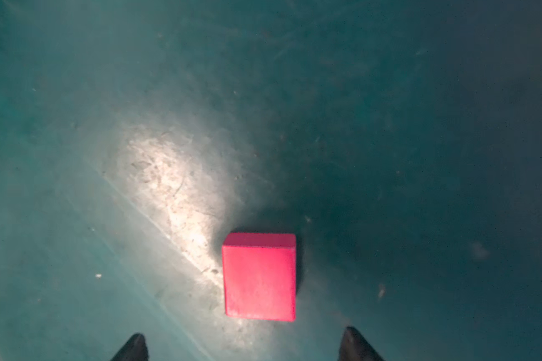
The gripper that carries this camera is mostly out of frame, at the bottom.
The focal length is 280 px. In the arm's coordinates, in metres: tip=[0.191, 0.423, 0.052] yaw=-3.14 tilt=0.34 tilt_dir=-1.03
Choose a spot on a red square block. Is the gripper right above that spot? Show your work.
Red square block: at (259, 277)
Where the gripper would land: (243, 304)
Gap right in the image ≈ 0.006 m
Gap up in the image ≈ 0.012 m
Image right, in the arm's axes = (cos(yaw), sin(yaw)) = (cos(-3.14), sin(-3.14)) = (-1.000, -0.002)
Image up, in the arm's axes = (-sin(yaw), cos(yaw)) = (0.002, -1.000)
Move = gap right × image right + gap up × image up = 0.006 × (-1.000, -0.002) + 0.012 × (0.002, -1.000) = (-0.006, -0.012) m
Target = tip + move = (0.191, 0.423) + (-0.006, -0.012) = (0.185, 0.411) m
Distance to move = √((-0.006)² + (-0.012)²) = 0.013 m
Lined up (within 0.02 m)? 0.013 < 0.02, so yes
